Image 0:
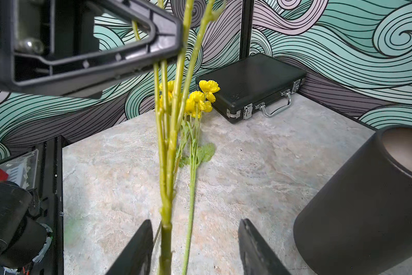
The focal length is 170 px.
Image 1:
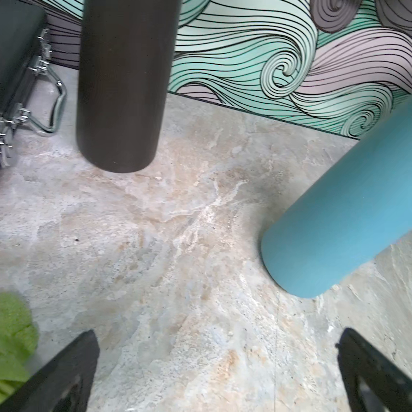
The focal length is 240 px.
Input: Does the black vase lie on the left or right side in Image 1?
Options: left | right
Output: left
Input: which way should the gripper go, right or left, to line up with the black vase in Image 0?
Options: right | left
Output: right
